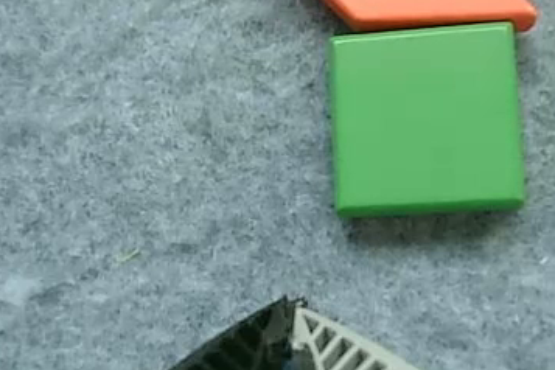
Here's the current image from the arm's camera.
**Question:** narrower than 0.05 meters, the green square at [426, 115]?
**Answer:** yes

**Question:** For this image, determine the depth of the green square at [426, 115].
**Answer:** about 13.0 centimeters

